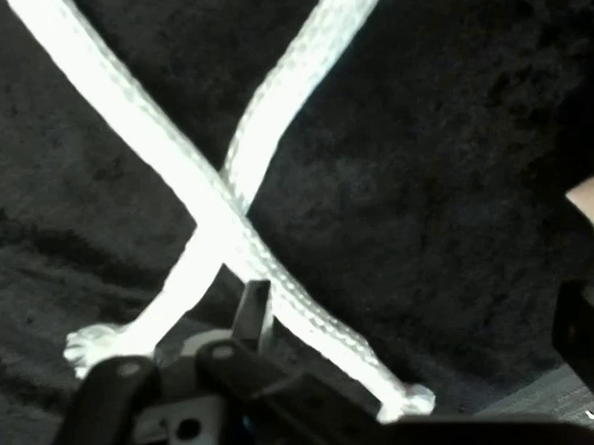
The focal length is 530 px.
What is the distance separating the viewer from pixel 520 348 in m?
0.204

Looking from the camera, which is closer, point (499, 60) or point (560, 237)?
point (499, 60)

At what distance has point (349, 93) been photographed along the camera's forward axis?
0.534ft

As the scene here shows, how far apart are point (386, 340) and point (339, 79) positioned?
10.2 centimetres

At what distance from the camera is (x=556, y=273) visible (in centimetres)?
18.9

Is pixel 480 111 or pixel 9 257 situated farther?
pixel 9 257

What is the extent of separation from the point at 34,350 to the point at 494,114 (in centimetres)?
19.0

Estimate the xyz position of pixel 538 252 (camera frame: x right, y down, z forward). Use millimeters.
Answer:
(86, 11, 185)

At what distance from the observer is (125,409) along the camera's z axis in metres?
0.096

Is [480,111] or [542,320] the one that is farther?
[542,320]

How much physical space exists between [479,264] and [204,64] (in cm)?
11.6

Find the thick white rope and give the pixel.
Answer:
(141,122)

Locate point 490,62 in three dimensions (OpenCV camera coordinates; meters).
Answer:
(0.059, -0.048, 0.158)

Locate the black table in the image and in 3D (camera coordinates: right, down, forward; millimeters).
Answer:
(429, 202), at (45, -7, 178)

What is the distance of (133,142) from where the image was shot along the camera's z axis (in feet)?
0.545

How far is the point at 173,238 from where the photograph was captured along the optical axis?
0.615ft

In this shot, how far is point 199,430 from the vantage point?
0.376 feet

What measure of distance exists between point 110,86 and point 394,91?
0.279 ft

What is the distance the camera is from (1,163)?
0.176m
